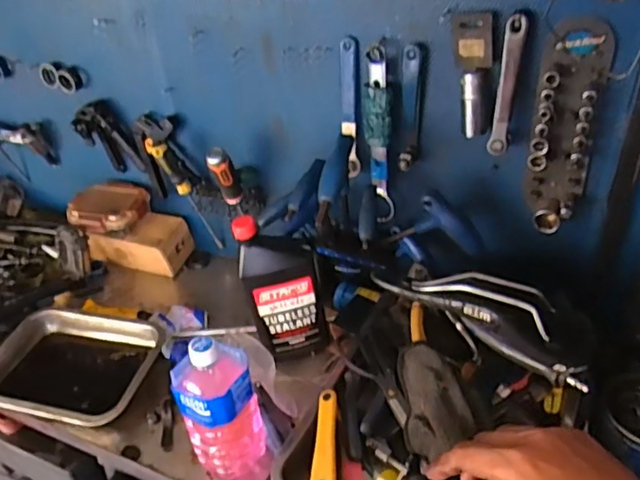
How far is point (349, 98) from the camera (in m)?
0.767
